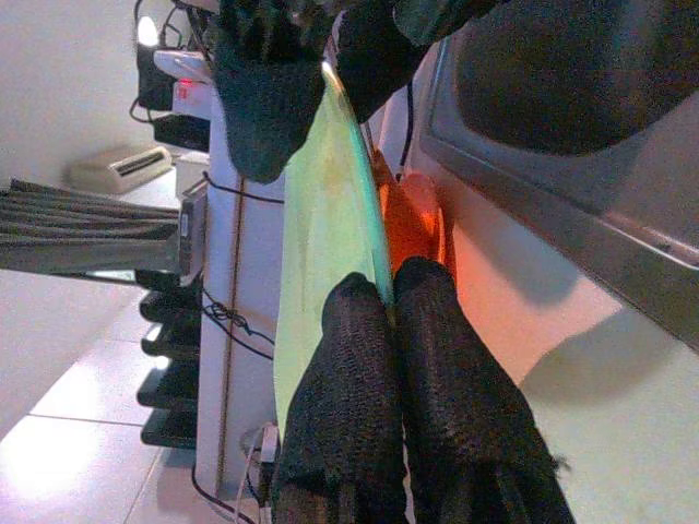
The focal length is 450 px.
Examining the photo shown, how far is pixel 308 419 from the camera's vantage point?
62mm

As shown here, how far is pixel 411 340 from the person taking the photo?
0.242 feet

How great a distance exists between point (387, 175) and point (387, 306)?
288mm

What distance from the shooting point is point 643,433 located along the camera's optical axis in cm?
14.0

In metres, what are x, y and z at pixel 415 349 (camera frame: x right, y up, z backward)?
(0.011, -0.014, -0.071)

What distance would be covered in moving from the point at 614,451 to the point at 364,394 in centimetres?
13.3

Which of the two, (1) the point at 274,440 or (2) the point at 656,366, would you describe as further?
(1) the point at 274,440

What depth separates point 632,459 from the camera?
14.3cm

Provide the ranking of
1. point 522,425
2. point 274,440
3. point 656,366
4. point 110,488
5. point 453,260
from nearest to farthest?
point 522,425 < point 656,366 < point 453,260 < point 274,440 < point 110,488

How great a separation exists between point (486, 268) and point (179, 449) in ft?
2.52

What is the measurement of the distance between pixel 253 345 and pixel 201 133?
0.992 ft

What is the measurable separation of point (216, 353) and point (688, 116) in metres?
0.60

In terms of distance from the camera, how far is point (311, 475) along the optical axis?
0.06 metres

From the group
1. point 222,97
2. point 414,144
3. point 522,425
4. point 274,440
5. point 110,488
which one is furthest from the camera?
point 110,488

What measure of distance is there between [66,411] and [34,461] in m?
0.11

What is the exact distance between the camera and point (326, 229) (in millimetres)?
172

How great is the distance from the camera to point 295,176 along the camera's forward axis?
0.691 feet

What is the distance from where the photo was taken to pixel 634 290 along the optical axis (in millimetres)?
146

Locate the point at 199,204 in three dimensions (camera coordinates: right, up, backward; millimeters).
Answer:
(-179, 71, -526)

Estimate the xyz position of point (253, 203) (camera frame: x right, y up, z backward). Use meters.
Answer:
(-0.121, 0.077, -0.559)

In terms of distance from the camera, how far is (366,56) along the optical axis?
0.16m

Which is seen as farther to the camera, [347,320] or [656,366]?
[656,366]

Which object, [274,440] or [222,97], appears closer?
[222,97]
